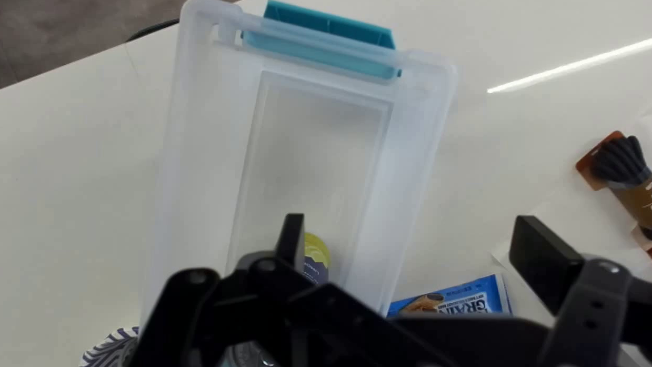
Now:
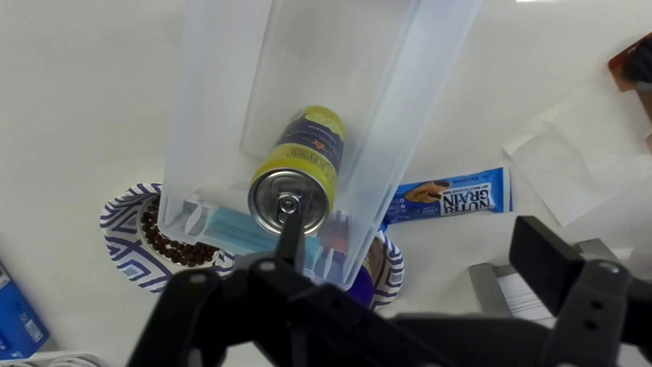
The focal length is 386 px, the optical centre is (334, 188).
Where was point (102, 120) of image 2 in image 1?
[85, 263]
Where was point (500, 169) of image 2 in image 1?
[492, 276]
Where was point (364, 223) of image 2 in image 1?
hidden
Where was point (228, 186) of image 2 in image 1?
hidden
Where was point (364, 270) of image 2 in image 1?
out of view
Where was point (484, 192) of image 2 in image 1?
[480, 302]
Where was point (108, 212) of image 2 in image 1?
[86, 362]
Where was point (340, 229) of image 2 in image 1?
hidden
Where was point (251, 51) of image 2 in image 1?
[231, 185]
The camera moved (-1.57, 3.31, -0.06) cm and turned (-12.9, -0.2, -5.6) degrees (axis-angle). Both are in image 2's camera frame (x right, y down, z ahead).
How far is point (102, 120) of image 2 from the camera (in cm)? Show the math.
In image 1: (85, 263)
Lens distortion: small
With the camera's turn undone = (85, 263) rotated by (12.9, 0.2, 5.6) degrees = (88, 151)
Parallax in y = 151 - 120 = 31 px
Pixels from centre = 151 - 188 = -37 px
Depth = (focal length · move down - pixels from centre · move ahead) / parallax = (386 · 3.31 - (-37) · (-0.06)) / 31 = (1277.66 - 2.22) / 31 = 1275.44 / 31 = 41.1 cm
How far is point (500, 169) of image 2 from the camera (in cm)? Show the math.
In image 1: (492, 276)
Lens distortion: small
With the camera's turn undone = (492, 276) rotated by (12.9, 0.2, 5.6) degrees = (484, 202)
Parallax in y = 202 - 169 = 33 px
Pixels from centre = 202 - 188 = 14 px
Depth = (focal length · move down - pixels from centre · move ahead) / parallax = (386 · 3.31 - 14 · (-0.06)) / 33 = (1277.66 - (-0.84)) / 33 = 1278.5 / 33 = 38.7 cm
